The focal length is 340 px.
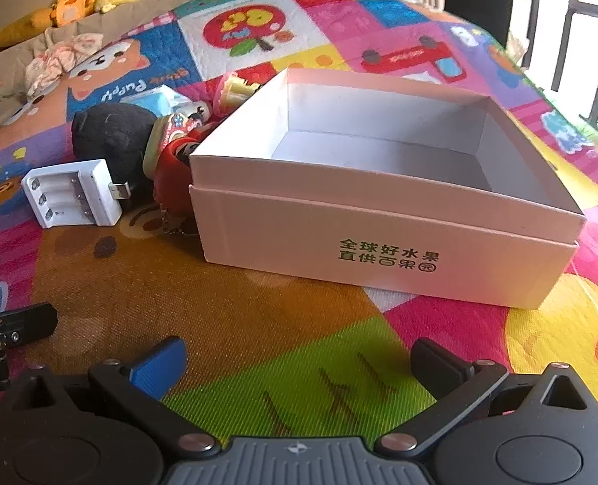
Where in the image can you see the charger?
(69, 197)

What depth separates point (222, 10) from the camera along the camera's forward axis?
0.476m

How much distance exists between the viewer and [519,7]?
93.60 inches

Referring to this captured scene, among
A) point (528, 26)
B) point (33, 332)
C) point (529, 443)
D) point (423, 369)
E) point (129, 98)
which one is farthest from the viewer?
point (528, 26)

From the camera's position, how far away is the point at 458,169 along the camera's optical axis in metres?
0.278

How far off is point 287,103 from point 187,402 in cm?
27.3

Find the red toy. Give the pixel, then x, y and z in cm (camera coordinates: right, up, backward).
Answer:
(173, 165), at (-7.5, 4.7, -19.3)

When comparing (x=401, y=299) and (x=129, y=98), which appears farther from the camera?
(x=129, y=98)

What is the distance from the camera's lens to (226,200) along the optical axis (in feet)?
0.536

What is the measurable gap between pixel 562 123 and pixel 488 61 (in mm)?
153

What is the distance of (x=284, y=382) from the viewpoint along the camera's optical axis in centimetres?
13.8

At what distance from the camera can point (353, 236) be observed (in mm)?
159

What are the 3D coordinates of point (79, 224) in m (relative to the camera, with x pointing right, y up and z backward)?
(-0.165, 0.016, -0.222)

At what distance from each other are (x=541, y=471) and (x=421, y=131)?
1.022ft

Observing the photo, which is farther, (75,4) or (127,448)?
(75,4)

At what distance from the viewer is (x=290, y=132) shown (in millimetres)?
327

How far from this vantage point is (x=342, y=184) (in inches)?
5.76

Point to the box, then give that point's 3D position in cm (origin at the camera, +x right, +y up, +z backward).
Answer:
(385,235), at (4.0, 0.4, -15.5)

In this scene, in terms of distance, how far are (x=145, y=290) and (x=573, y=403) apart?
19.6 centimetres

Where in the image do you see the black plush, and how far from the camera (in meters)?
(113, 132), 0.220 meters

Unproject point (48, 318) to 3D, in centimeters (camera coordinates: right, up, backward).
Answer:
(-13.6, -3.9, -14.6)
